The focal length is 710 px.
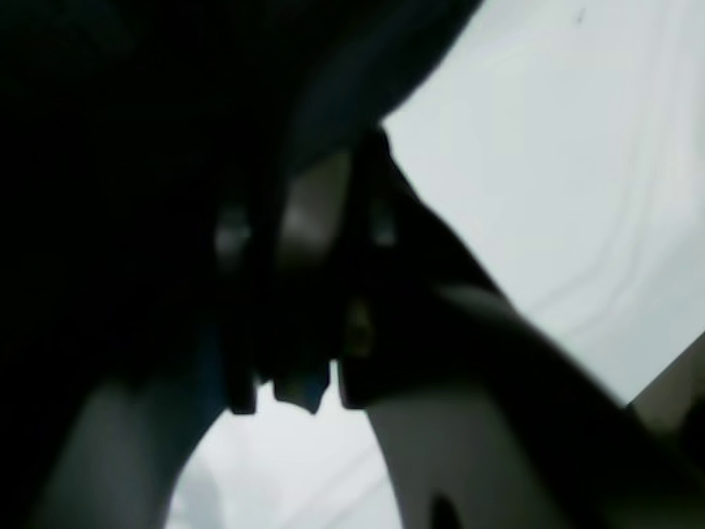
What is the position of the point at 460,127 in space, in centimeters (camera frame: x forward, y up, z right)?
(20.3, 3.9, 3.0)

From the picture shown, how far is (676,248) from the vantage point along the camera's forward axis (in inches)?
11.28

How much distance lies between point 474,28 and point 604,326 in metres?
0.148

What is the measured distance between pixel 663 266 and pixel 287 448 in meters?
0.162

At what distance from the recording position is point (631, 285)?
0.935ft

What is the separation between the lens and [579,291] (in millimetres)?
269

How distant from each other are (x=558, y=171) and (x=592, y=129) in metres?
0.017

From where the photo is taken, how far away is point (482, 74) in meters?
0.198

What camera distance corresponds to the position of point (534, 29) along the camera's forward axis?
19.9 centimetres

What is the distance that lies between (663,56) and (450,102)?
0.082 m

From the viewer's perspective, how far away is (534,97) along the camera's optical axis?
212 mm

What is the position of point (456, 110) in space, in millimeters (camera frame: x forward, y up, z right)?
(199, 43, 29)

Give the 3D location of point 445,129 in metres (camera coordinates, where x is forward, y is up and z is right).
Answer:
(0.201, 0.038, 0.026)

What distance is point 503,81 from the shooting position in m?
0.203

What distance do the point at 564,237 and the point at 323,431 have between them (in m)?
0.105

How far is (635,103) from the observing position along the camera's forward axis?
23.5 cm

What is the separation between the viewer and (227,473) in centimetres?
22.8

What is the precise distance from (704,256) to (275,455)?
190mm
